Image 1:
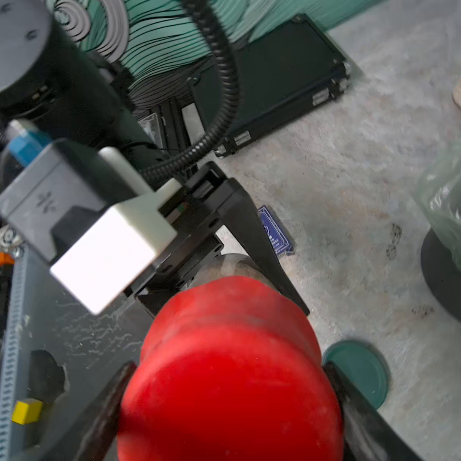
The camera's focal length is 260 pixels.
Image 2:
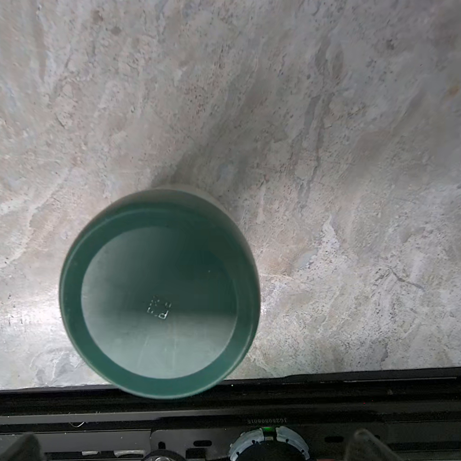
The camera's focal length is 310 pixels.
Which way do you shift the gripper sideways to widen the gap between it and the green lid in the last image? right
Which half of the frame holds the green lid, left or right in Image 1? right
